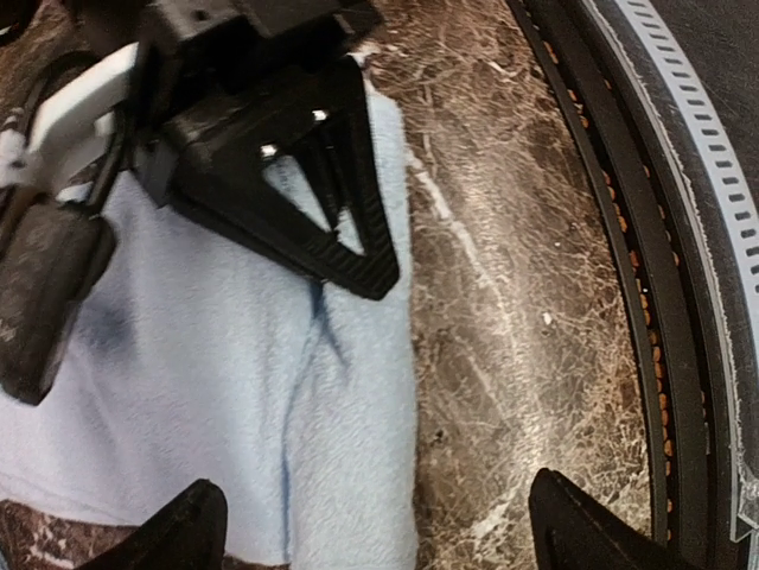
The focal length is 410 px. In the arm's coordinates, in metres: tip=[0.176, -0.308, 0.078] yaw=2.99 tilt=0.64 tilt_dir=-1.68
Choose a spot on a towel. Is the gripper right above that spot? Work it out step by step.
Towel: at (254, 379)
Where the gripper would land: (380, 479)
Error right in the picture ~ -0.046 m
Error up in the picture ~ 0.031 m
Picture right, in the arm's axes = (cos(yaw), sin(yaw)) = (cos(2.99), sin(2.99)) = (-0.989, 0.151)
Picture up, in the arm's axes = (-sin(yaw), cos(yaw)) = (-0.151, -0.989)
Move = error right * picture right + error up * picture up = -0.046 * (-0.989, 0.151) + 0.031 * (-0.151, -0.989) = (0.041, -0.038) m
New position = tip + move = (0.176, -0.308) + (0.041, -0.038) = (0.217, -0.346) m
Distance to move = sqrt(0.041**2 + (-0.038)**2) = 0.056 m
Lined up (within 0.02 m)? 0.056 >= 0.02, so no
